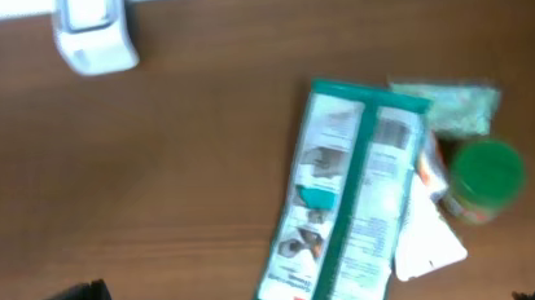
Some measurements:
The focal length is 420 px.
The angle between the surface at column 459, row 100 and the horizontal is 8 deg.
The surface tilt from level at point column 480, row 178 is 1 deg.
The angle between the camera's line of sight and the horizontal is 61 deg.
